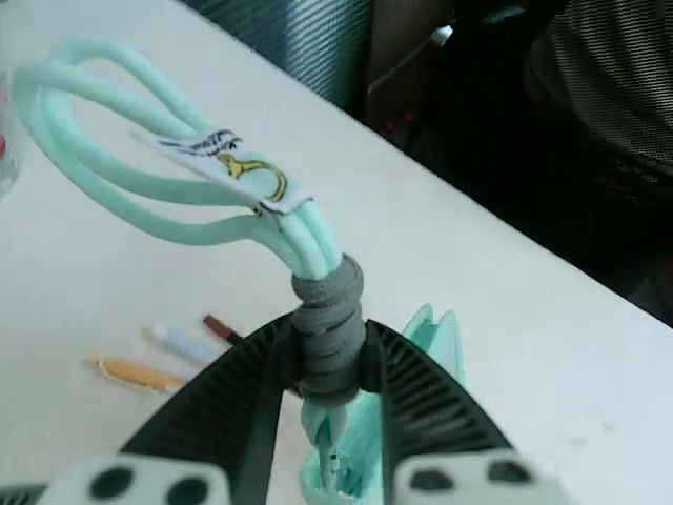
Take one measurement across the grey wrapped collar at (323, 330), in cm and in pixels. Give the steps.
Real size ≈ 1.7 cm
Edges: (300, 332), (365, 329)
Size in pixels = √((365 - 300)² + (332 - 329)²) = 65 px
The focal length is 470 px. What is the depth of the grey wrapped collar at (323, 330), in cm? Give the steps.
Distance from the camera = focal length · real size / size in pixels = 470 · 1.7 / 65 = 12.3 cm
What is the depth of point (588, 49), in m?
0.527
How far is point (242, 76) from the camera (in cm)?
56.2
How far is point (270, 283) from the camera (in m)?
0.425
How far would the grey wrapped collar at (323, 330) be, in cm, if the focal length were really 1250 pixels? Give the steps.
Distance from the camera = focal length · real size / size in pixels = 1250 · 1.7 / 65 = 32.7 cm
